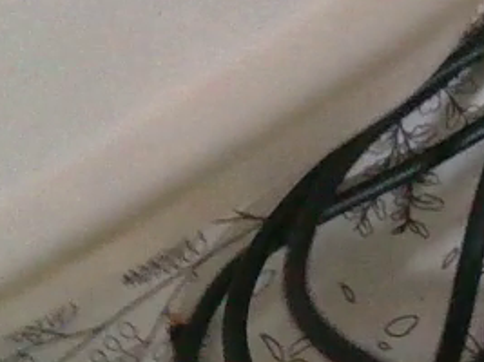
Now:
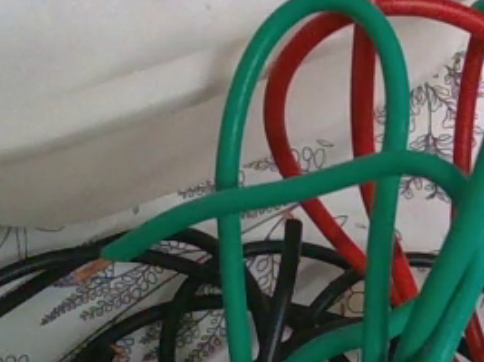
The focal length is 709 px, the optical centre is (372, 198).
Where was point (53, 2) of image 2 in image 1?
out of view
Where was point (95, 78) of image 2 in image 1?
out of view
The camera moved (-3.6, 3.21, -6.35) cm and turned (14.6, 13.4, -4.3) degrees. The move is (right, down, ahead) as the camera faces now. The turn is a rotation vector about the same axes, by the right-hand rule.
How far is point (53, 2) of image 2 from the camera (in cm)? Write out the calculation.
Match in image 1: out of view, so can't triangulate
Estimated depth ≈ 16.8 cm
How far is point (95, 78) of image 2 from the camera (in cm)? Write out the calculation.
Match in image 1: out of view, so can't triangulate
Estimated depth ≈ 16.2 cm
